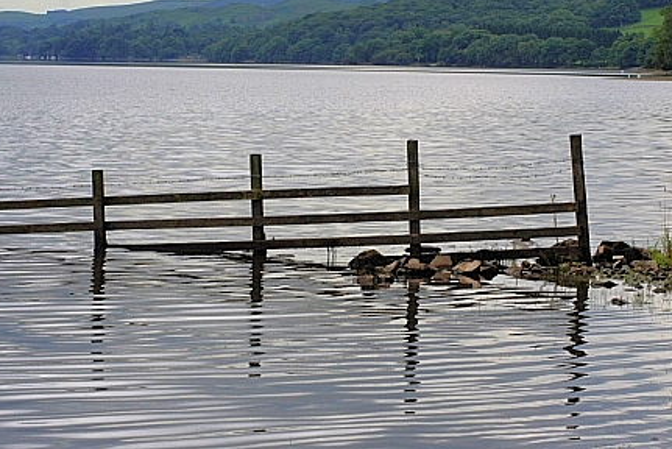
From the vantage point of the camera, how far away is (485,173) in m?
46.1

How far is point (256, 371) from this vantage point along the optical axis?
16.0 m

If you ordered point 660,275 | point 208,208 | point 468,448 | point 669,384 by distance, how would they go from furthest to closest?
point 208,208 > point 660,275 > point 669,384 > point 468,448

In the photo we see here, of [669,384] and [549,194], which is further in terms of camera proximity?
[549,194]

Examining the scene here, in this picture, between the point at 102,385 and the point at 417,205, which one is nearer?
the point at 102,385

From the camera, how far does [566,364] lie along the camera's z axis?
1606 centimetres

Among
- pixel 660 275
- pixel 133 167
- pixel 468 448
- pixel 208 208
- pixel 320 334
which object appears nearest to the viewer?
pixel 468 448

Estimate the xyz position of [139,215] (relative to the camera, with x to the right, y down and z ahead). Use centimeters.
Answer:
(-482, -21, 3439)

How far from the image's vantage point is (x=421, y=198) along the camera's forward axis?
37024 mm

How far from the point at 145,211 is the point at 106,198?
977cm

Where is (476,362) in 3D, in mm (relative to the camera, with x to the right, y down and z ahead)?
(1644, 1617, 16263)

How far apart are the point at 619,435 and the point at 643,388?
6.60 feet

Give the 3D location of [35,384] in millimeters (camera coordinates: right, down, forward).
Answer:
(-3286, 1745, 15411)

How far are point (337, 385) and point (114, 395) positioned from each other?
2.37 m

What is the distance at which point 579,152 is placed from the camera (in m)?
23.8

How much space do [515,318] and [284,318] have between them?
10.6ft

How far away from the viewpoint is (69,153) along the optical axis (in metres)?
58.5

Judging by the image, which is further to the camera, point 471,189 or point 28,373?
point 471,189

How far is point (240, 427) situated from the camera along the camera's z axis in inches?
525

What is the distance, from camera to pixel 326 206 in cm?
3536

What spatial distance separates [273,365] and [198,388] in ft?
5.08

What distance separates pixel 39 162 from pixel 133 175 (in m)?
6.79

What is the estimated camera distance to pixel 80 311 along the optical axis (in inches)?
808
